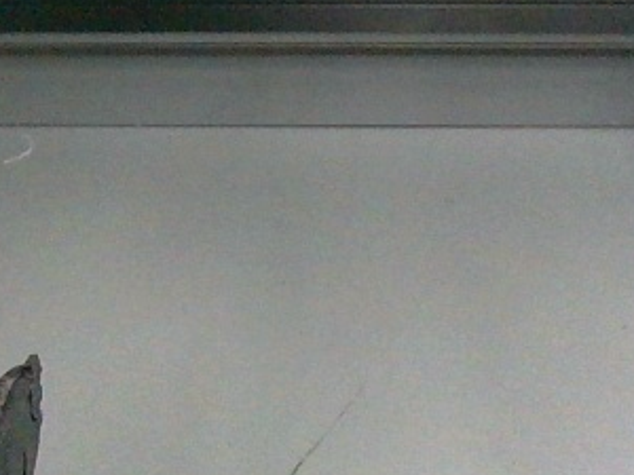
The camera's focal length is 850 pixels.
Could you estimate how far the spot at column 370, row 24 is from the camera?
1: 1.30 metres
2: 0.56 metres
3: 0.86 metres

1

the depth at the spot at column 307, row 442?
1: 0.56 metres
2: 1.33 metres
3: 2.03 metres
4: 0.86 metres

4

Please verify whether the lens is less than 0.61 metres from the spot at column 362, row 11.
1: Yes
2: No

2

How far is it from the spot at column 370, row 24 over to the spot at column 425, row 51?
1: 0.05 metres
2: 0.10 metres
3: 0.03 metres

2

Need the closer of the spot at column 425, row 51 and the spot at column 360, row 410 to the camera.
1: the spot at column 360, row 410
2: the spot at column 425, row 51

1

What's the spatial distance between the spot at column 187, row 473 and the spot at column 360, row 410?
1: 0.19 metres
2: 0.09 metres

1

For this image, is the spot at column 187, row 473 less than 0.4 metres away from the camera?
1: Yes
2: No

2

